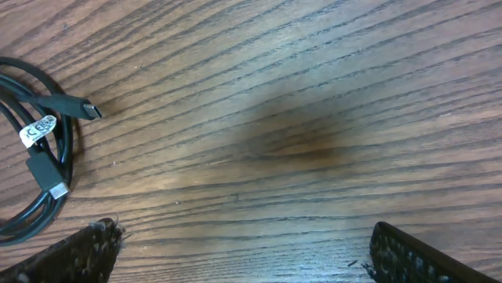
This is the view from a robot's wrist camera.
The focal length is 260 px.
gripper lateral delta to the black USB plug seen at [42, 166]: left by 12.0 cm
axial distance tip to the black USB plug seen at [42, 166]: 5.5 cm
